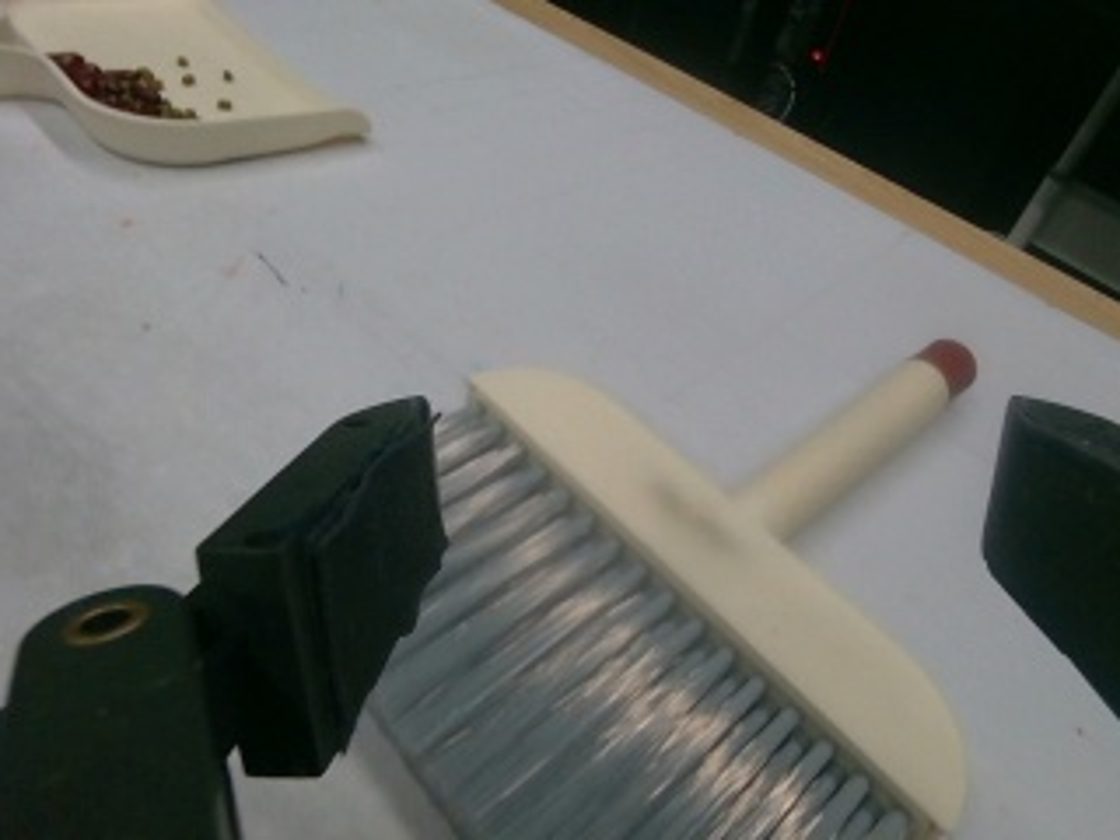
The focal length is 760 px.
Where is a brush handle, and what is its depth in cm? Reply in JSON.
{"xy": [827, 463], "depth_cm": 23.4}
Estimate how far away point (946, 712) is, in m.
0.170
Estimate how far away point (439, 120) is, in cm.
37.5
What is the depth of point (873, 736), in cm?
16.3
